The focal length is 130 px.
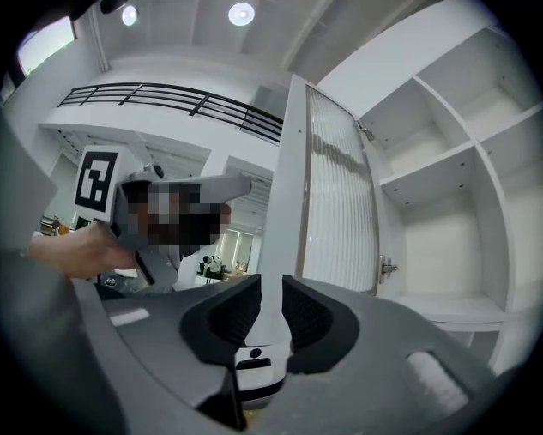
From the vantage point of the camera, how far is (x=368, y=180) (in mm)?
264

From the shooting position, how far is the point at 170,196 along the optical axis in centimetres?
9.7

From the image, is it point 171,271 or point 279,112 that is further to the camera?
point 279,112

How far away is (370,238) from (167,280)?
32.5 centimetres

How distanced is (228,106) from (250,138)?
0.952m

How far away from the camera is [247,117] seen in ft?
5.897

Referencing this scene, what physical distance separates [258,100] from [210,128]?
261.9 centimetres

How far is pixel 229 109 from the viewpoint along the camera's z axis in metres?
1.689

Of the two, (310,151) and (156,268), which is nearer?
(156,268)

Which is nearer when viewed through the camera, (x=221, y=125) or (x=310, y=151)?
(x=310, y=151)

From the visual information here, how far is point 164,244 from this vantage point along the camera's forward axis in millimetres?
105

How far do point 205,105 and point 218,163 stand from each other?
1316 mm

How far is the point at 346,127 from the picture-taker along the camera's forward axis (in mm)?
297

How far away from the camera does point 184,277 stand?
0.948m

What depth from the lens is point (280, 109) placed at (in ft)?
10.133

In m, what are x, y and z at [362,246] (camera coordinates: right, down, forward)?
(0.167, 0.054, 0.208)

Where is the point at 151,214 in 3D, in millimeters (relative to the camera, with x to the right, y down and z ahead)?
(-106, -3, 91)
